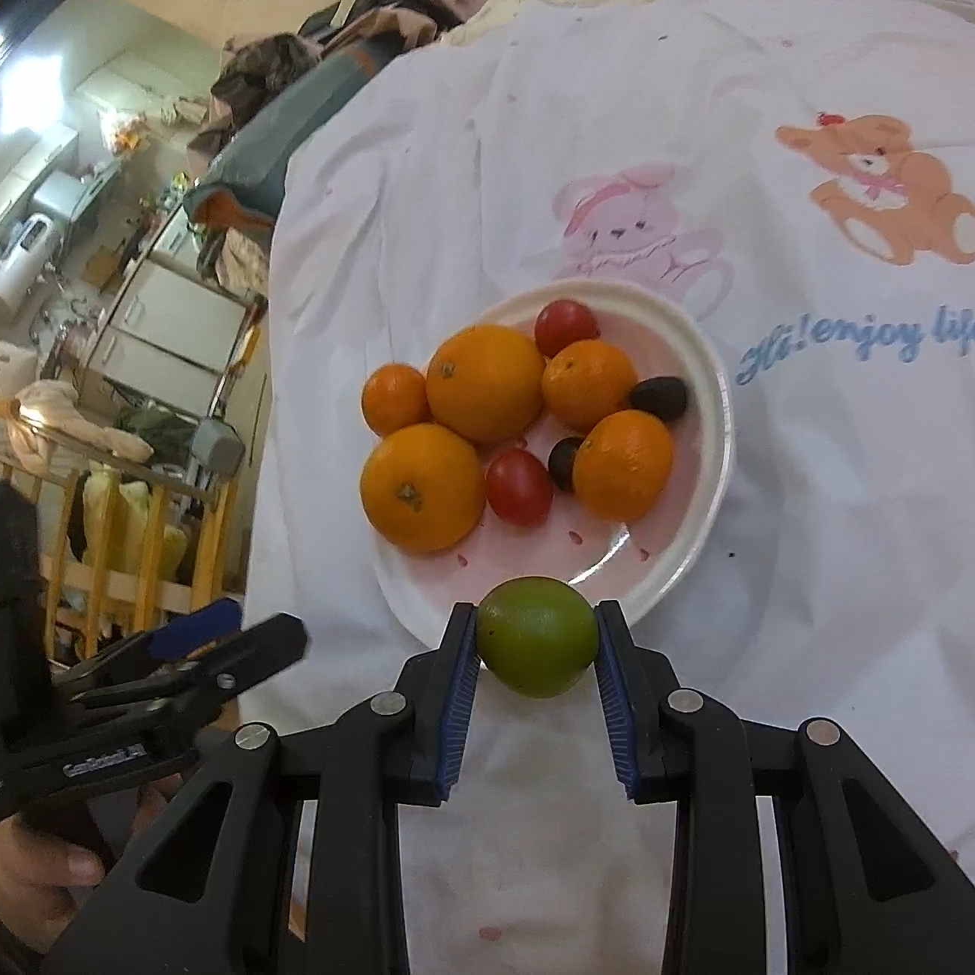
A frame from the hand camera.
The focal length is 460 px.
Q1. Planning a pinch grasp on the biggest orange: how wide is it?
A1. 6.1 centimetres

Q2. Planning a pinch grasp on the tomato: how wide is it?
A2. 3.3 centimetres

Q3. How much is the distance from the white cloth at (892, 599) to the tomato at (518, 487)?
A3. 16.1 centimetres

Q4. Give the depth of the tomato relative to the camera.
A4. 20.5 centimetres

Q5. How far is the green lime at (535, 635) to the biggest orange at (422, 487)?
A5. 11.6 centimetres

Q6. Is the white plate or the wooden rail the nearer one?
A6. the white plate

